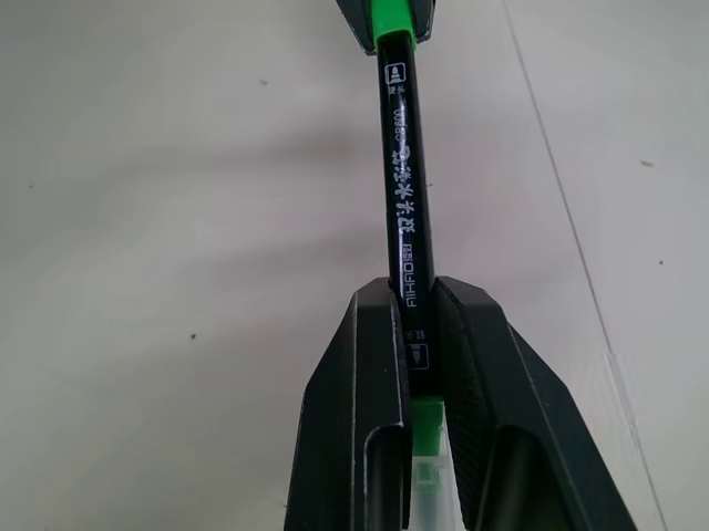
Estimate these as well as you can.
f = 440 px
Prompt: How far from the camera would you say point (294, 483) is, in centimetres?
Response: It's 5 centimetres away.

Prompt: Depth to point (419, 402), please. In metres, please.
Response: Somewhere near 0.08 metres.

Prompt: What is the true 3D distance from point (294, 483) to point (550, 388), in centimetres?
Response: Straight line: 4 centimetres.

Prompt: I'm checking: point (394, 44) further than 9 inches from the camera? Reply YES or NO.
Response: NO

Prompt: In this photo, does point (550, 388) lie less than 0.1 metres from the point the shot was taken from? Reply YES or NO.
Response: YES

